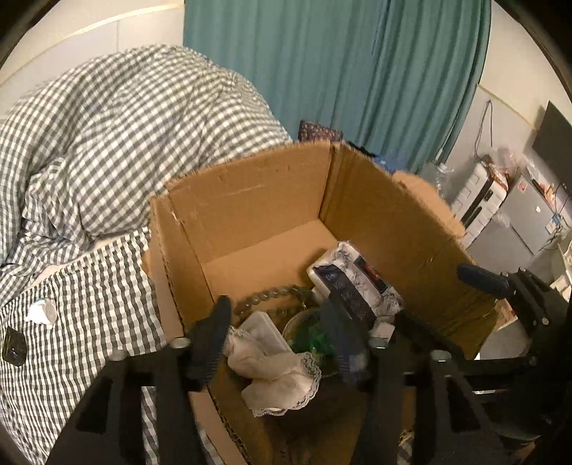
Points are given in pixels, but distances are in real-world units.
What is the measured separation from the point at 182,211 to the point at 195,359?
0.643 ft

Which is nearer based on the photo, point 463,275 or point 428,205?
point 463,275

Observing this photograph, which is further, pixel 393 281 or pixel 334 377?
pixel 393 281

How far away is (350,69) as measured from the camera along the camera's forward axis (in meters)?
1.328

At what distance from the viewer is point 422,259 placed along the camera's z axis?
8.22 inches

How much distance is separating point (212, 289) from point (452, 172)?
1.630 m

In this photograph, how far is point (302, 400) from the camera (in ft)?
0.461

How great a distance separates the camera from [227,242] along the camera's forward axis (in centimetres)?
30.6

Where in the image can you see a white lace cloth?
(275, 375)

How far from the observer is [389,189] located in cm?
22.3

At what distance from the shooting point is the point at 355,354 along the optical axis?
0.232 ft

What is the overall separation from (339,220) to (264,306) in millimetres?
169

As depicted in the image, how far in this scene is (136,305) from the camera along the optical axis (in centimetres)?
26.0

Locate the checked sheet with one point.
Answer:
[89,304]

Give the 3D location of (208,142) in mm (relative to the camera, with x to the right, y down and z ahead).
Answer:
(-120, -177, 341)

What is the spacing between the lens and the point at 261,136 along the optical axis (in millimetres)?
378

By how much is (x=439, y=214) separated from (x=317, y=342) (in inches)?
7.25

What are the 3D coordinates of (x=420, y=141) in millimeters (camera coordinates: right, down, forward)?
(1220, -887, 1441)

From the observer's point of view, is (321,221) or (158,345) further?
(321,221)
